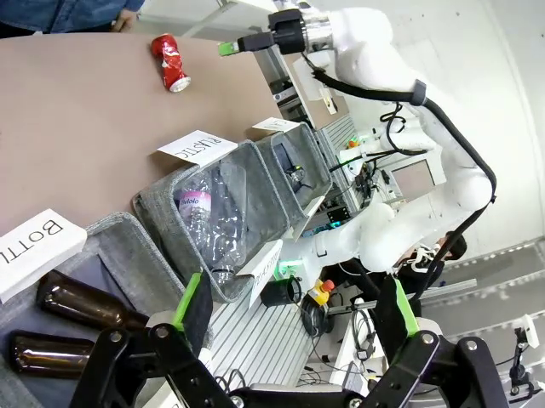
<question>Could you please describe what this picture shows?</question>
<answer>A white robot arm stands beside a brown table with grey labelled bins holding brown bottles and clear plastic bottles, and a crushed red can lies on the tabletop.</answer>
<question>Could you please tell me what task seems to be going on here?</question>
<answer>The robot seems to be sorting recyclable items into labelled bins.</answer>
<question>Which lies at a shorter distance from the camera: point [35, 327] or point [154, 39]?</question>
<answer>Point [35, 327].</answer>
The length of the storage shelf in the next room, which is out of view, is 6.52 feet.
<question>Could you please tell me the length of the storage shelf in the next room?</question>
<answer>6.52 feet</answer>
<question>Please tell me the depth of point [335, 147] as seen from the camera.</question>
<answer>Roughly 1888 mm.</answer>
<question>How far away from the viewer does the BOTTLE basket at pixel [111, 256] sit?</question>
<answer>Roughly 399 mm.</answer>
